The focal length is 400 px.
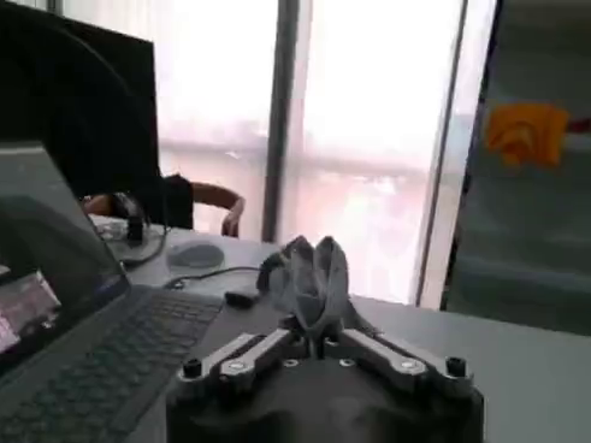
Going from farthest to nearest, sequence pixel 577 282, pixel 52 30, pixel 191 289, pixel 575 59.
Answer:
1. pixel 575 59
2. pixel 577 282
3. pixel 52 30
4. pixel 191 289

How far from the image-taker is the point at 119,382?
358 mm

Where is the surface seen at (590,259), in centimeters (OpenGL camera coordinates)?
(88.2, -11.4, -119.4)

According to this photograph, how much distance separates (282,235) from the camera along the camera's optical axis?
186.9 centimetres

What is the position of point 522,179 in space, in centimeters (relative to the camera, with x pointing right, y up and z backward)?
(78.3, 14.3, -137.7)

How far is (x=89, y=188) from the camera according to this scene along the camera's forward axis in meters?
0.790

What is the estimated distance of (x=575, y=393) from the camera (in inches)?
17.21

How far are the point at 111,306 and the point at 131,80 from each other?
540mm

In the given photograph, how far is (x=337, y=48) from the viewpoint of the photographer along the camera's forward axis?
165.7 centimetres

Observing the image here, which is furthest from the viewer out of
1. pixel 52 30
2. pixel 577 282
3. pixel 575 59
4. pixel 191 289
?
pixel 575 59

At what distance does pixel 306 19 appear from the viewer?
1.677m

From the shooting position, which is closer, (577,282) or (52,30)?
(52,30)

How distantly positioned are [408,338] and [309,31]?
150.0 cm

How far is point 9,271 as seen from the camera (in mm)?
404

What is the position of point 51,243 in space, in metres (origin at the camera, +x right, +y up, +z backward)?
(-0.295, -0.027, -0.470)

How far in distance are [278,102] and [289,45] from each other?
24.4cm

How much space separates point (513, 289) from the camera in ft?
4.669

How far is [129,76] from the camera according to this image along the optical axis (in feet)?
2.720

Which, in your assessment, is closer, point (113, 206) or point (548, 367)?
point (548, 367)

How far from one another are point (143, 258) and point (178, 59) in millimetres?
1449

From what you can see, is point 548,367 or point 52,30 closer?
point 548,367

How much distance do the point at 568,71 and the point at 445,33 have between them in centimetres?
44.5

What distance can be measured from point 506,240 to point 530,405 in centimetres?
105.1
